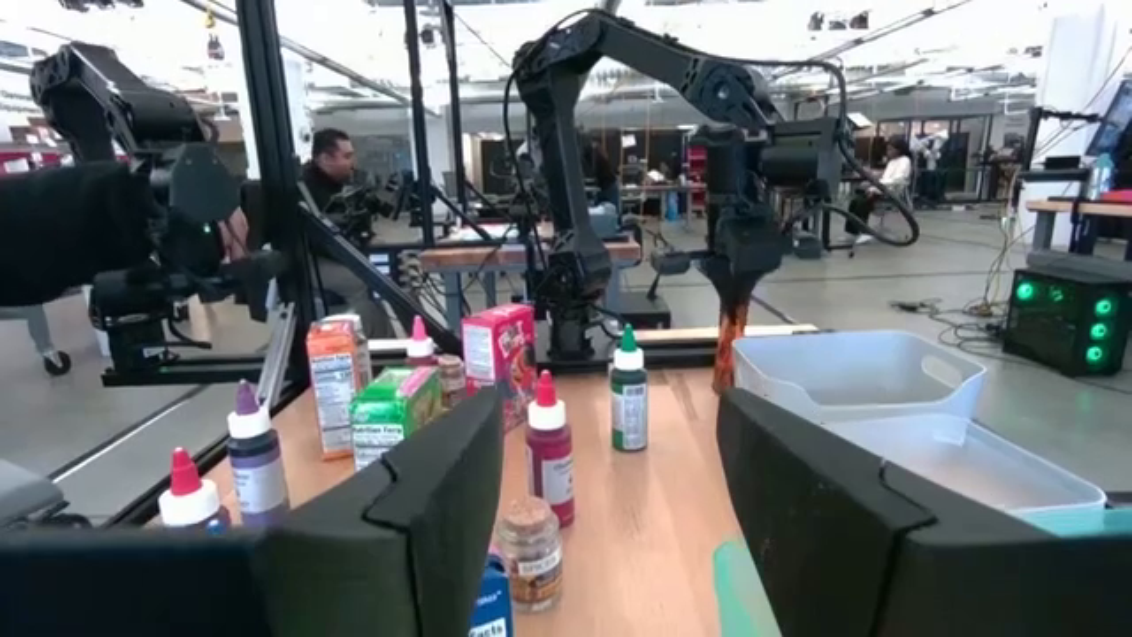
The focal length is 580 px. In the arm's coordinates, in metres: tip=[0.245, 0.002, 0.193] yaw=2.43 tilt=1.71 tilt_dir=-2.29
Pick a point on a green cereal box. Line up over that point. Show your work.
Green cereal box: at (395, 406)
Where the gripper would land: below the picture
Error right in the picture ≈ -0.126 m
Error up in the picture ≈ 0.249 m
Picture right, in the arm's axes = (cos(yaw), sin(yaw)) = (cos(2.43), sin(2.43)) = (-0.757, 0.653)
Picture up, in the arm's axes = (-sin(yaw), cos(yaw)) = (-0.653, -0.757)
Move = error right × picture right + error up × picture up = -0.126 × (-0.757, 0.653) + 0.249 × (-0.653, -0.757) = (-0.067, -0.271) m
New position = tip + move = (0.245, 0.002) + (-0.067, -0.271) = (0.178, -0.269) m
Length of the move = √((-0.067)² + (-0.271)²) = 0.279 m
Already lined up (within 0.02 m)? 0.279 ≥ 0.02, so no
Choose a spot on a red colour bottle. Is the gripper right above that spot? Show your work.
Red colour bottle: at (549, 430)
Where the gripper would land: below the picture
Error right in the picture ≈ -0.029 m
Error up in the picture ≈ 0.284 m
Picture right, in the arm's axes = (cos(yaw), sin(yaw)) = (cos(2.43), sin(2.43)) = (-0.757, 0.653)
Picture up, in the arm's axes = (-sin(yaw), cos(yaw)) = (-0.653, -0.757)
Move = error right × picture right + error up × picture up = -0.029 × (-0.757, 0.653) + 0.284 × (-0.653, -0.757) = (-0.163, -0.234) m
New position = tip + move = (0.245, 0.002) + (-0.163, -0.234) = (0.082, -0.232) m
Length of the move = √((-0.163)² + (-0.234)²) = 0.285 m
Lined up (within 0.02 m)? 0.285 ≥ 0.02, so no
